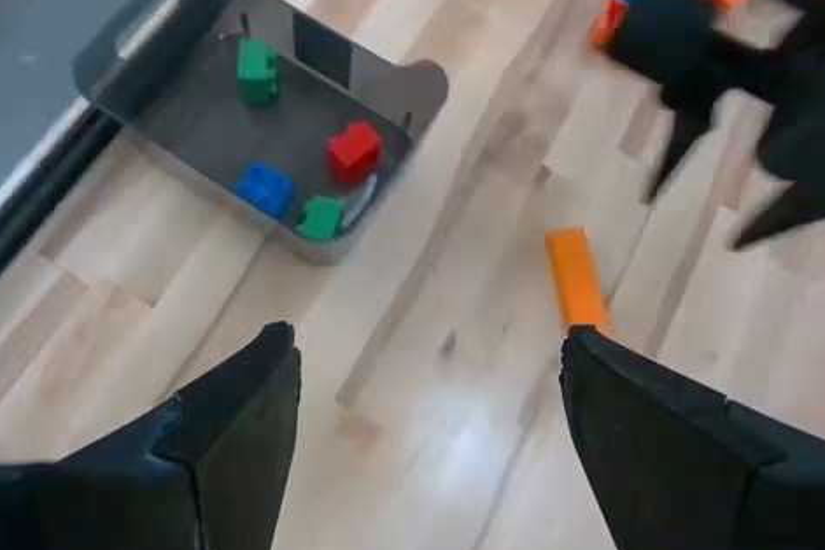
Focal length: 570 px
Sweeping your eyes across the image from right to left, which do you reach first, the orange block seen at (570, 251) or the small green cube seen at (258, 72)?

The orange block.

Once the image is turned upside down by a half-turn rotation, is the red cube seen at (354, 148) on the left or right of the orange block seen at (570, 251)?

Right.

